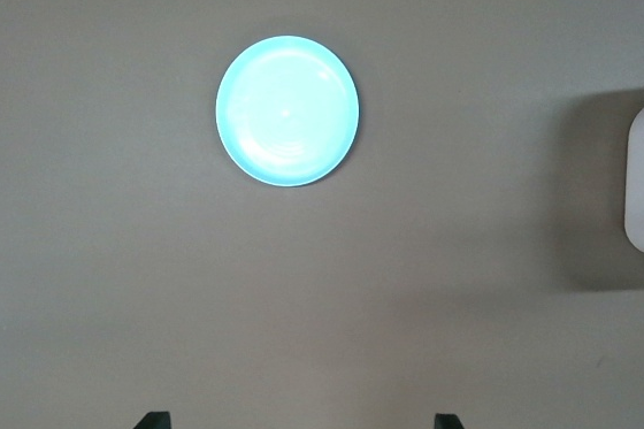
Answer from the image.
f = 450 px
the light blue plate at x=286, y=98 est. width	18.4 centimetres
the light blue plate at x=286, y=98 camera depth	57.8 centimetres
